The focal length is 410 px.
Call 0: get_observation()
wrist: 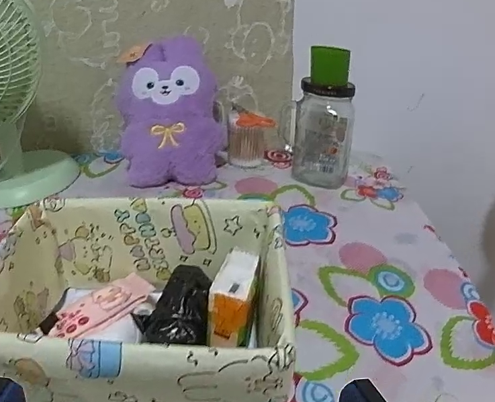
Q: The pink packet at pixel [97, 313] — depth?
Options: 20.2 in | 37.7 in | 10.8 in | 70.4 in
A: 10.8 in
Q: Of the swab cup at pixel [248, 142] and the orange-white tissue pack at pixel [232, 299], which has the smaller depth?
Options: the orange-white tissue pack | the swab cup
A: the orange-white tissue pack
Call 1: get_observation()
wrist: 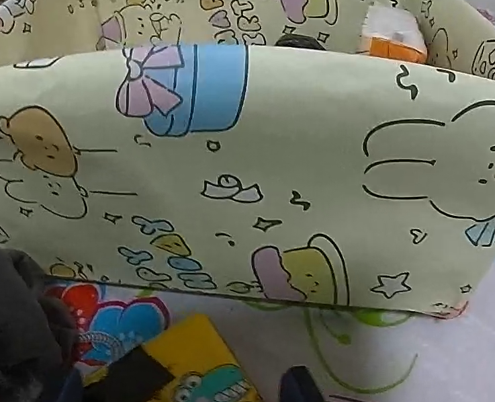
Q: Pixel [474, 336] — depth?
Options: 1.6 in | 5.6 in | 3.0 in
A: 5.6 in
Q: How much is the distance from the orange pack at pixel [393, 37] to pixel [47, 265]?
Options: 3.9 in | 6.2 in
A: 6.2 in
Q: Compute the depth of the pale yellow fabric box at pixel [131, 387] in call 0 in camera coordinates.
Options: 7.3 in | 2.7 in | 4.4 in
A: 7.3 in
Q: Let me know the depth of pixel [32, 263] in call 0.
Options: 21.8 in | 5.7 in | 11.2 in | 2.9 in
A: 11.2 in
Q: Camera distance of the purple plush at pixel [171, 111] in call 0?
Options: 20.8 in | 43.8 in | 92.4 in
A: 20.8 in
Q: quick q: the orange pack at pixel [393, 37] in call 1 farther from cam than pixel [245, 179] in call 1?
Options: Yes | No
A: Yes
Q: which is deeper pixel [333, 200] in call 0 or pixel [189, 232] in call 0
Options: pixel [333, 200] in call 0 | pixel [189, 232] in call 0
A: pixel [333, 200] in call 0
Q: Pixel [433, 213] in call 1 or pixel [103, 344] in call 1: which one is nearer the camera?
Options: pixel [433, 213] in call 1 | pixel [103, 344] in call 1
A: pixel [433, 213] in call 1
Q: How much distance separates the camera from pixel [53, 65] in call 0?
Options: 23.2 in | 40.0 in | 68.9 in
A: 23.2 in
